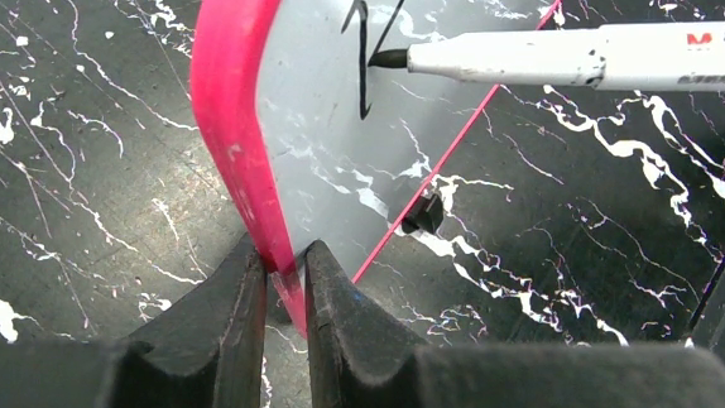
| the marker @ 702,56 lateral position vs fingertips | right 6.2 cm |
